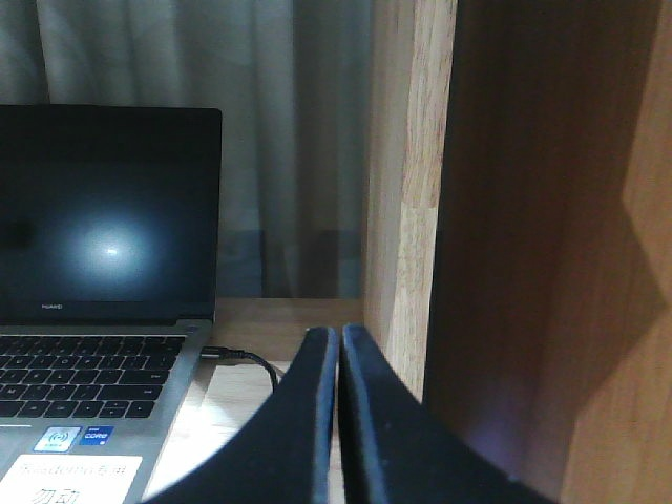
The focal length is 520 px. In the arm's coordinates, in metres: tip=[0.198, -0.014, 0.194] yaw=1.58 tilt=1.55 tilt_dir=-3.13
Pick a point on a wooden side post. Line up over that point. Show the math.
Wooden side post: pixel (410, 189)
Going straight down, the gripper lands: below the image
Offset right in the image ~ 0.037 m
Offset up in the image ~ 0.138 m
Image right, in the arm's axes = (cos(yaw), sin(yaw)) = (cos(1.58), sin(1.58)) = (-0.009, 1.000)
Image up, in the arm's axes = (-sin(yaw), cos(yaw)) = (-1.000, -0.009)
Move = offset right * image right + offset up * image up = 0.037 * (-0.009, 1.000) + 0.138 * (-1.000, -0.009) = (-0.138, 0.036) m
Target = tip + move = (0.198, -0.014) + (-0.138, 0.036) = (0.060, 0.022) m
Length of the move = sqrt((-0.138)**2 + 0.036**2) = 0.143 m
Lined up already (within 0.02 m)? 0.143 >= 0.02, so no
